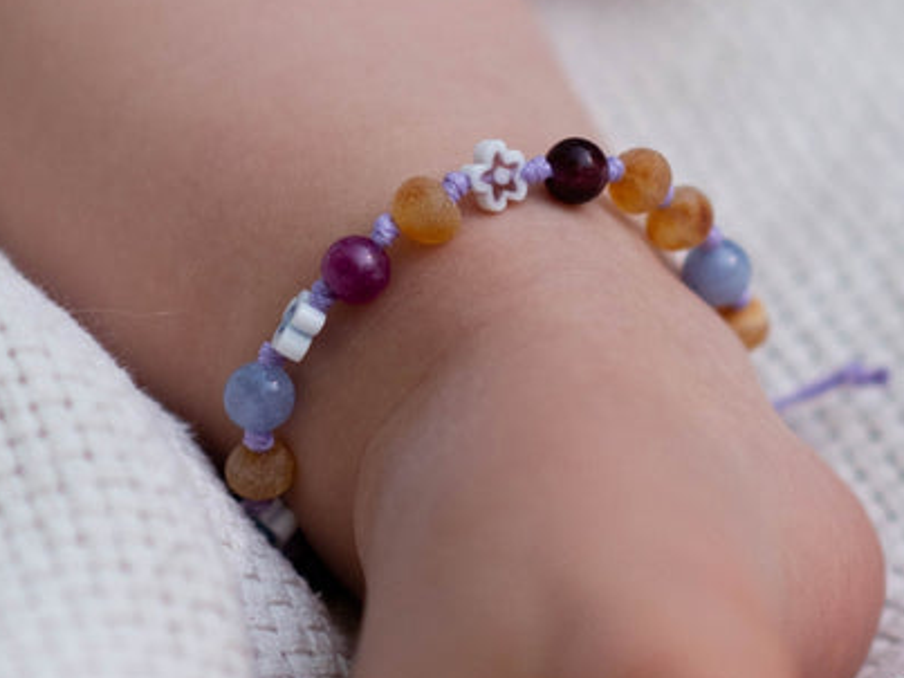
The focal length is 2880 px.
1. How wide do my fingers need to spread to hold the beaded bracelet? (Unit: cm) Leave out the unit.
4
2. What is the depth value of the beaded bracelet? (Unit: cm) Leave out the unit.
24
